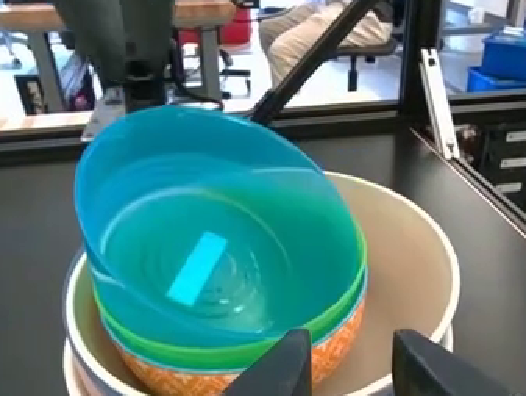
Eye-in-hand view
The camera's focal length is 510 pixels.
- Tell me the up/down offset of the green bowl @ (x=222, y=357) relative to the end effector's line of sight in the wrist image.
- down by 3.6 centimetres
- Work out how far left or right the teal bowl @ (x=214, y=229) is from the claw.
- left by 5.5 centimetres
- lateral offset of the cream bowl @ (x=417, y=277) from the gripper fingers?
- right by 4.4 centimetres
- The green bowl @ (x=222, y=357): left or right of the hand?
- left
